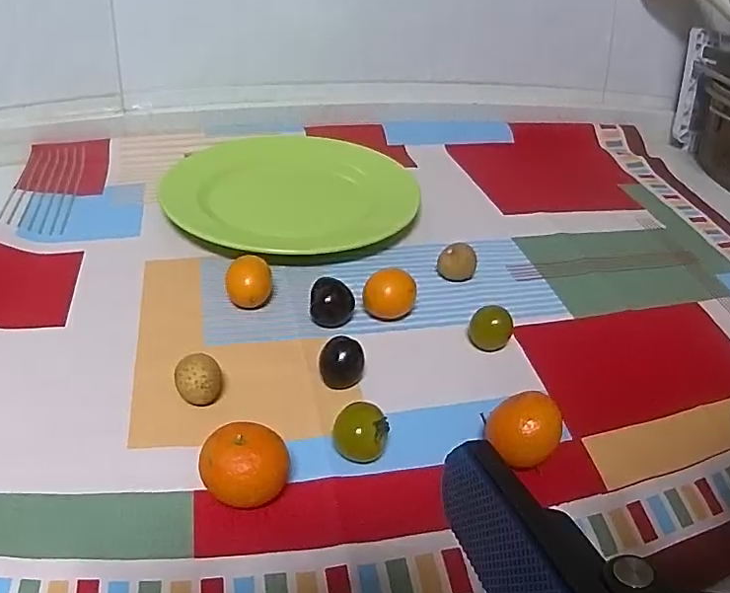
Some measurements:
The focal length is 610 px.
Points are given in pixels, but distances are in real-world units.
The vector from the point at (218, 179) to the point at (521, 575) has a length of 48.8 centimeters.
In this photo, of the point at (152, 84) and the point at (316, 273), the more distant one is the point at (152, 84).
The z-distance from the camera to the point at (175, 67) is 56.7 centimeters.
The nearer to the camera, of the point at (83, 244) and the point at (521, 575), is the point at (521, 575).
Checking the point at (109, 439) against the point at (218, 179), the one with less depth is the point at (109, 439).
